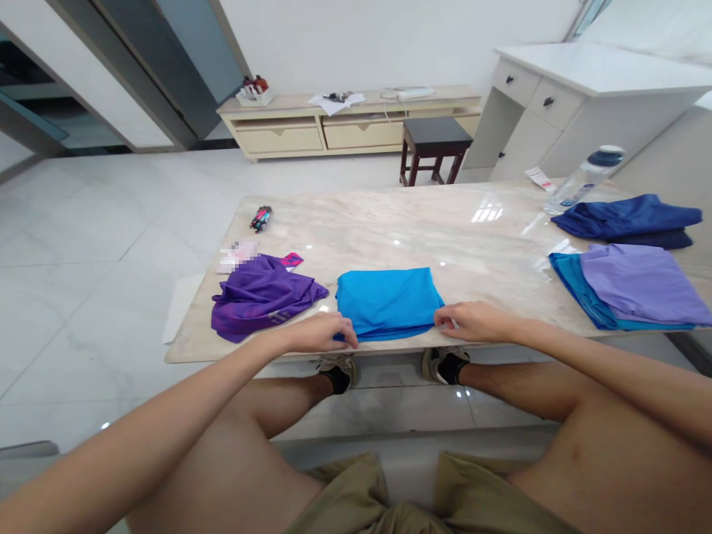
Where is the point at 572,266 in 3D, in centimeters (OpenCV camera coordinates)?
(51.1, -0.2, 51.1)

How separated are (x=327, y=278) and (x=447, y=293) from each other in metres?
0.297

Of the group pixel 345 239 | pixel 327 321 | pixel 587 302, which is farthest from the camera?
pixel 345 239

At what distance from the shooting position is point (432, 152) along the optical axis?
110.5 centimetres

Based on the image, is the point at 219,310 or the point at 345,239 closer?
the point at 219,310

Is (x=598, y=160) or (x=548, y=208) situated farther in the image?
(x=548, y=208)

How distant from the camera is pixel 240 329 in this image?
1.600 ft

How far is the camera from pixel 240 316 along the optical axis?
48.6 centimetres

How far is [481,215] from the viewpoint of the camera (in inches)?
27.39

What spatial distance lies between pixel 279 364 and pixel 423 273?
73.8cm

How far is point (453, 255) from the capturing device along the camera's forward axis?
600 millimetres

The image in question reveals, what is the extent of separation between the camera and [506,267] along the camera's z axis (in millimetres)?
567

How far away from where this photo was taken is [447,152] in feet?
3.618

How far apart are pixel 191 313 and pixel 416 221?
26.24 inches

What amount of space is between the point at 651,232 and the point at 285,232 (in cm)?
102.6

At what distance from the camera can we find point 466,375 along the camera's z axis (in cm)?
57.5

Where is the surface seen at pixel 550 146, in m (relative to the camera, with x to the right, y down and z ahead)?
(0.739, -0.605, 0.831)

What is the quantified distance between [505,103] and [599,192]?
815mm

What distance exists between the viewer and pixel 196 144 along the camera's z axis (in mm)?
2473

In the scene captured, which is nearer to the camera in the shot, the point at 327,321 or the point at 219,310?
the point at 327,321

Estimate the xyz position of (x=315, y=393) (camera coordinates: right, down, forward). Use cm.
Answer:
(-9.0, 37.8, 52.2)

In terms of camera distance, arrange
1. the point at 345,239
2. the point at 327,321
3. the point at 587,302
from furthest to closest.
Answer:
the point at 345,239, the point at 587,302, the point at 327,321

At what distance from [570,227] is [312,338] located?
31.25 inches
